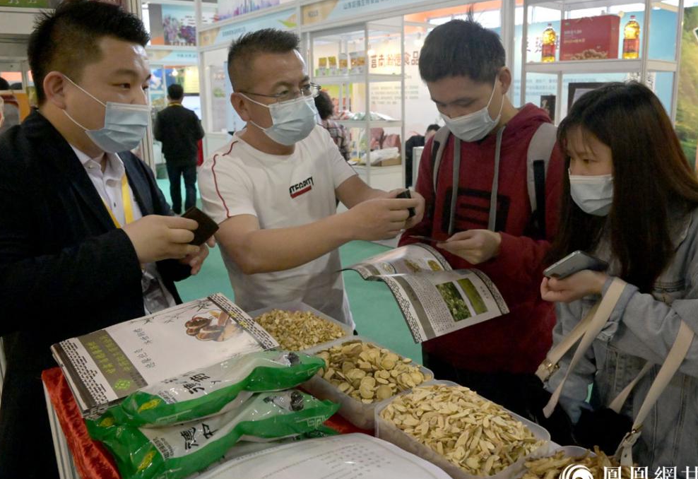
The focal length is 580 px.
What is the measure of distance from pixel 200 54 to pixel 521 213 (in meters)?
9.15

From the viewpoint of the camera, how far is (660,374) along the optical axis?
114 cm

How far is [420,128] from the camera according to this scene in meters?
7.56

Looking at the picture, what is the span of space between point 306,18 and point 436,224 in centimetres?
594

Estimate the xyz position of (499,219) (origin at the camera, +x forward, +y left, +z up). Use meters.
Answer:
(1.68, -0.44, 0.06)

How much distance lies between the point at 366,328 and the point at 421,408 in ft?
11.0

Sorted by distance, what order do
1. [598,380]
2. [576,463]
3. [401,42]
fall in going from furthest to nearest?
1. [401,42]
2. [598,380]
3. [576,463]

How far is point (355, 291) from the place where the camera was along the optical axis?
17.2 ft

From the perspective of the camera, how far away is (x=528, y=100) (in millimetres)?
5080

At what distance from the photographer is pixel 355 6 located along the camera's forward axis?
6266 mm

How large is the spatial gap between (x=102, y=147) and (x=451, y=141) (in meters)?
1.03

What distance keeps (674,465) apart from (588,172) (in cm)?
67

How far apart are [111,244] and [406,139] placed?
21.2 ft

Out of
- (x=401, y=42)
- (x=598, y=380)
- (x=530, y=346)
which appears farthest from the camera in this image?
(x=401, y=42)

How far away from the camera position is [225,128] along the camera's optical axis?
33.5 feet

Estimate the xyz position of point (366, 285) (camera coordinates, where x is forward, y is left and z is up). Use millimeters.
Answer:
(5425, -163, -435)

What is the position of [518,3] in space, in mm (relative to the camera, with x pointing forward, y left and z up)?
(4947, -1455, 2017)

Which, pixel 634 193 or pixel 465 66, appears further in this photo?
pixel 465 66

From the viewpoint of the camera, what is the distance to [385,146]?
6.84 metres

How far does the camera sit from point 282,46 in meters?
1.78

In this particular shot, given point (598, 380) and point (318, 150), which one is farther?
point (318, 150)

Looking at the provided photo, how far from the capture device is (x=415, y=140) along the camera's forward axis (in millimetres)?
6855

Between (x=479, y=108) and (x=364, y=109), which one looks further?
(x=364, y=109)
